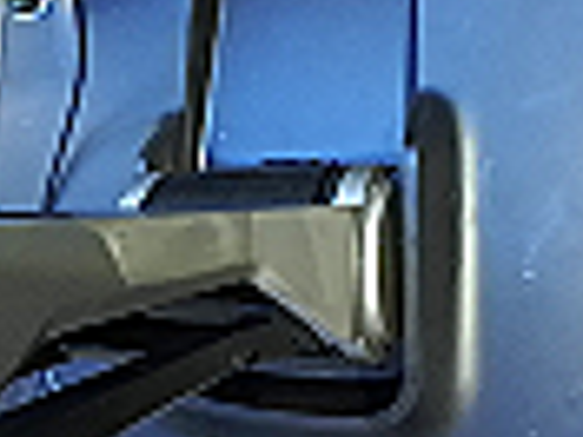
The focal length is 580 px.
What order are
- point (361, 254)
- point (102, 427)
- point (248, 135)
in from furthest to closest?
point (248, 135), point (361, 254), point (102, 427)

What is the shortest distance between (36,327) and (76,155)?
16.44 inches

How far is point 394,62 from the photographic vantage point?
0.46 metres

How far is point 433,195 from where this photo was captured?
0.40 meters

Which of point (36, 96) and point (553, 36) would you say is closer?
point (553, 36)

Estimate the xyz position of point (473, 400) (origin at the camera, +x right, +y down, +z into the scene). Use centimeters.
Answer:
(12.2, 12.2, 38.7)

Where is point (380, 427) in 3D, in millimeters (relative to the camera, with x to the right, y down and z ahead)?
(61, 142, 394)

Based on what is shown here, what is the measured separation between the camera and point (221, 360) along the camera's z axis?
0.25 m

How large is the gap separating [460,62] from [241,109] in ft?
0.63

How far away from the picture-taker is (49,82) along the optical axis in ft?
1.83

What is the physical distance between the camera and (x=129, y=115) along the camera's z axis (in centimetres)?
52.1

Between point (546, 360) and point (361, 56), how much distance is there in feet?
0.88

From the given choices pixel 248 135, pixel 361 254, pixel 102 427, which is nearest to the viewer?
pixel 102 427

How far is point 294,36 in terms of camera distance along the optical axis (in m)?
0.50

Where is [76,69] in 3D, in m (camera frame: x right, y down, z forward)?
(-0.203, -0.141, 0.546)

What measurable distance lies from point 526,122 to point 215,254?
0.26 m

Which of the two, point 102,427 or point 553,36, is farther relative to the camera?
point 553,36

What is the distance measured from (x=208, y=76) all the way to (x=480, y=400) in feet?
1.14

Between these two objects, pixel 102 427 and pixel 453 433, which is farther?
pixel 453 433

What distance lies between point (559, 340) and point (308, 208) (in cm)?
19.5

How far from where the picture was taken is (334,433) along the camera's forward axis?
1.373 feet

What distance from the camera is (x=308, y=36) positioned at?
19.42 inches

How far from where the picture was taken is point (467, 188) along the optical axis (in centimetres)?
39.7
